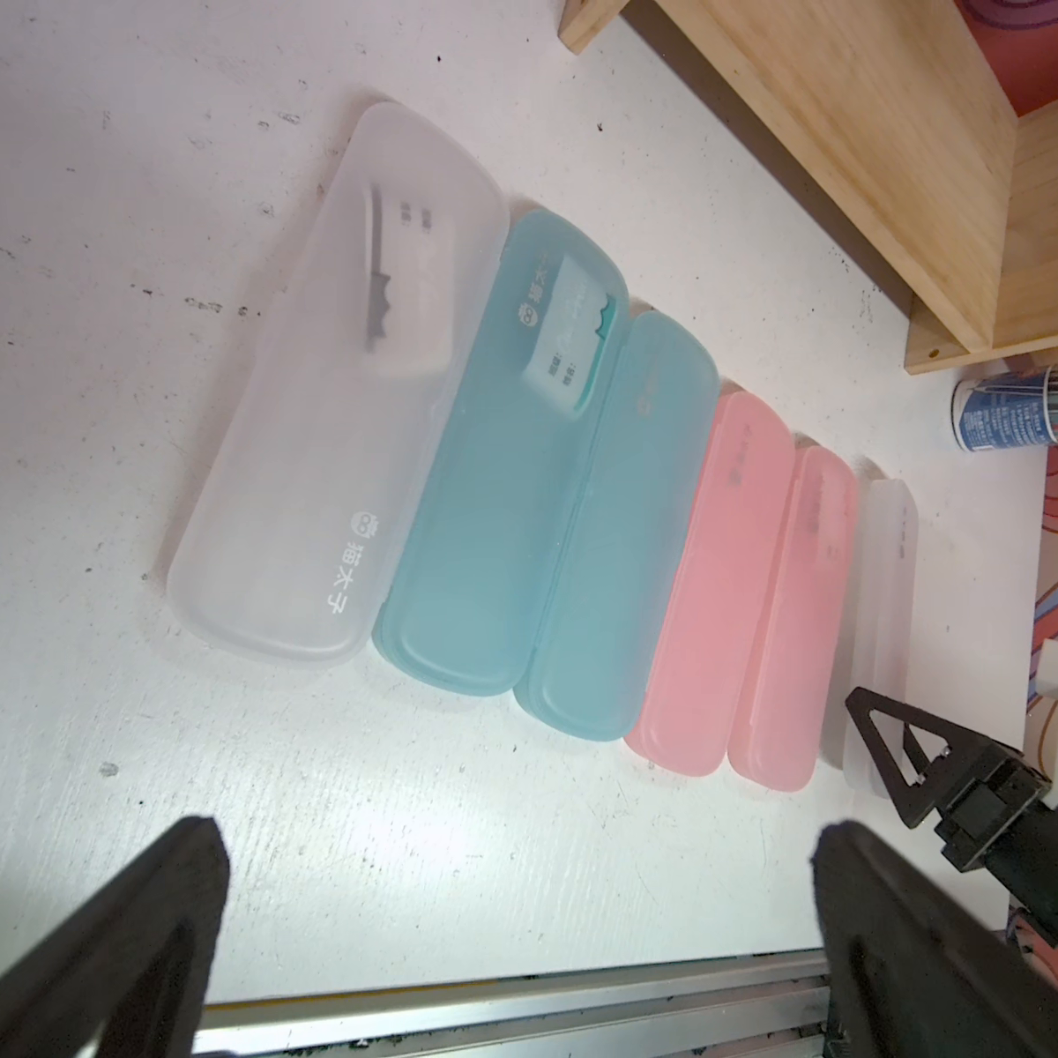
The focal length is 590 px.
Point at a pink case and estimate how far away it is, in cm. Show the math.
Location: (722, 578)
Edges: (669, 768), (769, 407)
Span in the image = √((769 − 669)² + (768 − 407)²) = 375 px
Real span ≈ 22.0 cm
Distance = focal length × real span ÷ span in the image = 590 × 22.0 ÷ 375 = 34.6 cm
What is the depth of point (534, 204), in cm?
30.3
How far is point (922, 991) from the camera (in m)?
0.072
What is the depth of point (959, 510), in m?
0.565
